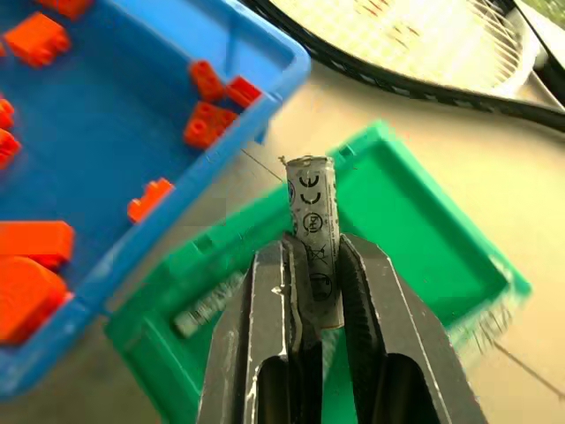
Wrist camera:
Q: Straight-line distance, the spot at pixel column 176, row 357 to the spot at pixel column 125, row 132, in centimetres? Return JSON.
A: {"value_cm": 15.1}
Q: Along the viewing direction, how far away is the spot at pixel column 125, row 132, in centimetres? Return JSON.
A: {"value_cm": 23.0}
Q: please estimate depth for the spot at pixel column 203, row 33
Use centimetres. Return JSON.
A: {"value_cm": 23.8}
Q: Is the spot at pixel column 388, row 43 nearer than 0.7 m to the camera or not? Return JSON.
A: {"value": true}
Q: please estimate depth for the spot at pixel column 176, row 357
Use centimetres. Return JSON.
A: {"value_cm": 15.6}
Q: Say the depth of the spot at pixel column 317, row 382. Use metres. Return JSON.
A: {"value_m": 0.066}
